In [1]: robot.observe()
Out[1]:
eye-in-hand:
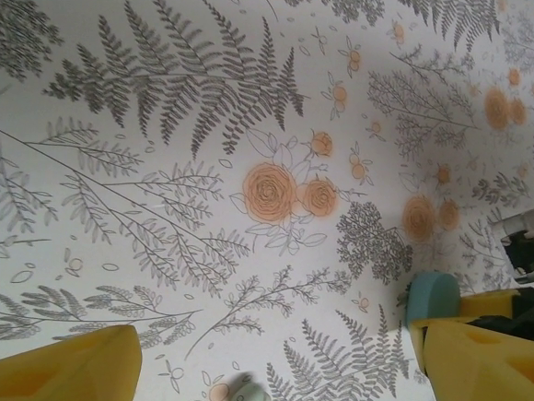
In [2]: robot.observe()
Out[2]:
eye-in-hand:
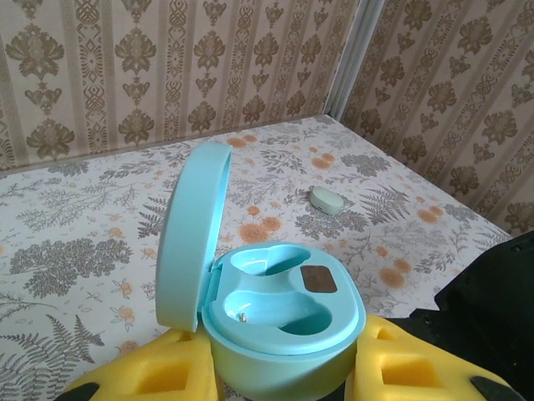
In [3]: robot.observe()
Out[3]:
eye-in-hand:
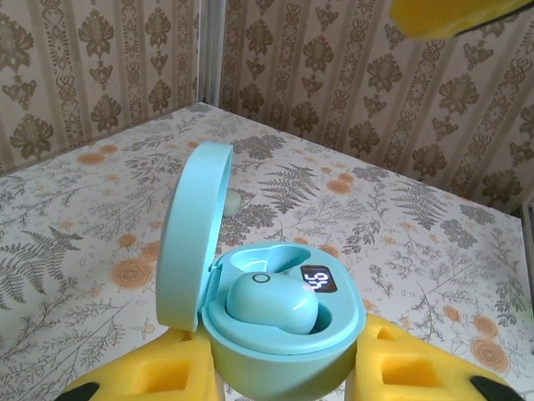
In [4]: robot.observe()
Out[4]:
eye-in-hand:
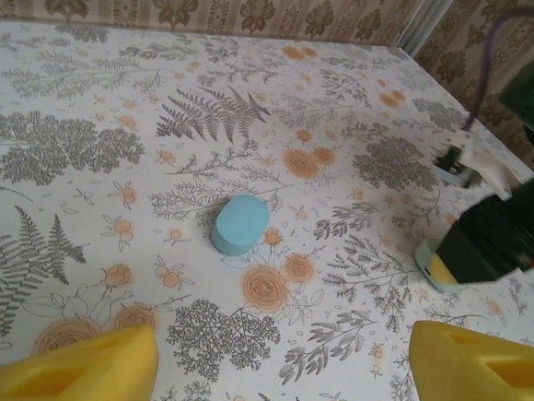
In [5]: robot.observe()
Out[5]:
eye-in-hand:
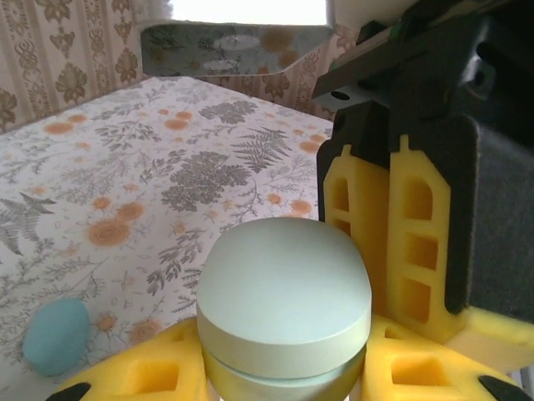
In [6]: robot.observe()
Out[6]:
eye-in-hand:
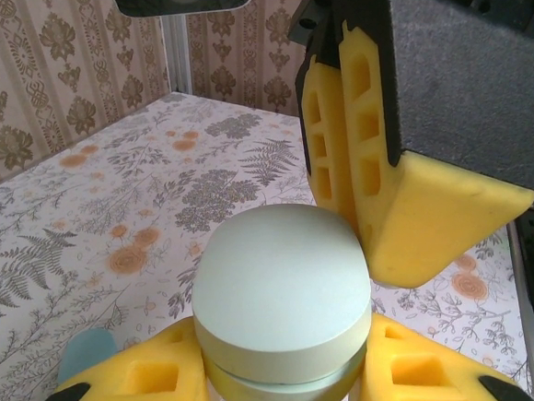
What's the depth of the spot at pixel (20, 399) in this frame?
0.296 meters

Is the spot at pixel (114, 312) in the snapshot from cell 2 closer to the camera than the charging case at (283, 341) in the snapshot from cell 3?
No

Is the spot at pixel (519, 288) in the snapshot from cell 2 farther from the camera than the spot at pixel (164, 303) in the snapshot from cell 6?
No

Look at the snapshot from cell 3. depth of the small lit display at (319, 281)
0.095 meters

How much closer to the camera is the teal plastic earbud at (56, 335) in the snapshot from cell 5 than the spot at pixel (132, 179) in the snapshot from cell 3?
0.272 meters

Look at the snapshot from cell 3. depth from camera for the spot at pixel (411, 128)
0.706 meters

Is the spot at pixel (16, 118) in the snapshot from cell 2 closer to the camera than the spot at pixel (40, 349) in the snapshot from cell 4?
No

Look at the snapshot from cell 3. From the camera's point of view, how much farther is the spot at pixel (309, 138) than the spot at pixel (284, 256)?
0.713 meters

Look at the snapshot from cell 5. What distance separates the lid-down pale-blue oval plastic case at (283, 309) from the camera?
0.069 meters

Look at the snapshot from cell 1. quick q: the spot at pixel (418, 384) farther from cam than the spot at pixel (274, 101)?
Yes

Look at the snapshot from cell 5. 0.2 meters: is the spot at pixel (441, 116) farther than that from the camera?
No

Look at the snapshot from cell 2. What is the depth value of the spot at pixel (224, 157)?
0.078 meters

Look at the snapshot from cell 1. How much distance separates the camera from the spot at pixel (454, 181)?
0.335 meters

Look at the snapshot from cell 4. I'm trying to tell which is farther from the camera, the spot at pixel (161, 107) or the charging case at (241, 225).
The spot at pixel (161, 107)

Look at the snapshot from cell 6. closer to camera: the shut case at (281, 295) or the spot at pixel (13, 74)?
The shut case at (281, 295)

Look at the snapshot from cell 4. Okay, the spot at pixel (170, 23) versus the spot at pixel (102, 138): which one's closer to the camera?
The spot at pixel (102, 138)

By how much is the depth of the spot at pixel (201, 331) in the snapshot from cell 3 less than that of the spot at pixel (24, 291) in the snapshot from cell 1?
0.099 meters

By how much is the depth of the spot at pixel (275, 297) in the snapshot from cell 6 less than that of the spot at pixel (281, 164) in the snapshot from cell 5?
0.506 meters

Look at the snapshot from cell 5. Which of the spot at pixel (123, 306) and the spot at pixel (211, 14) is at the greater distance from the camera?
The spot at pixel (123, 306)

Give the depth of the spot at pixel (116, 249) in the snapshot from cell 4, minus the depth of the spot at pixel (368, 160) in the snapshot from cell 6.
0.196 meters

